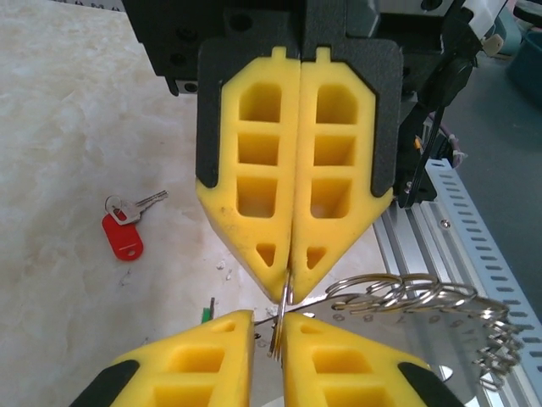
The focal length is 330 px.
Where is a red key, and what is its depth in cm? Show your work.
Location: (124, 241)
Edges: (109, 242), (135, 230)
Apparent size = sqrt((135 - 109)**2 + (242 - 230)**2) = 29 px
Real size ~ 2.1 cm
Depth = focal length * real size / apparent size = 330 * 2.1 / 29 = 23.9 cm
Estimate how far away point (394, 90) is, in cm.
8.3
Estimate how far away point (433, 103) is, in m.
0.323
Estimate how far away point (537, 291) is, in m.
0.308
